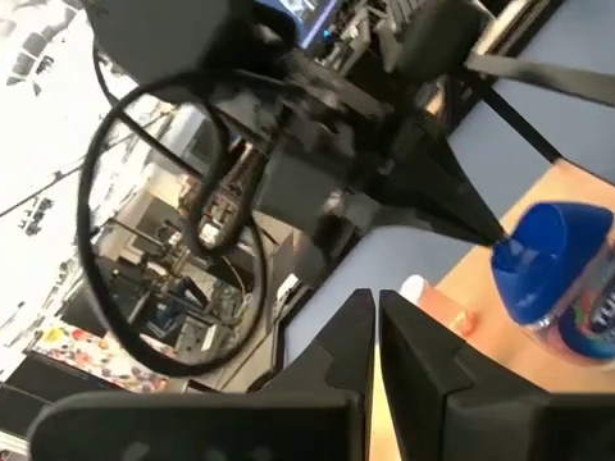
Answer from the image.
the spot at pixel (12,387) depth from viewpoint: 4.051 m
the spot at pixel (434,437) depth from viewpoint: 0.061 m
the spot at pixel (483,110) depth from viewpoint: 0.587 m
the spot at pixel (40,105) depth from viewpoint: 3.534 m
the spot at pixel (204,306) depth from viewpoint: 4.400 m
the spot at pixel (374,56) depth from viewpoint: 1.004 m
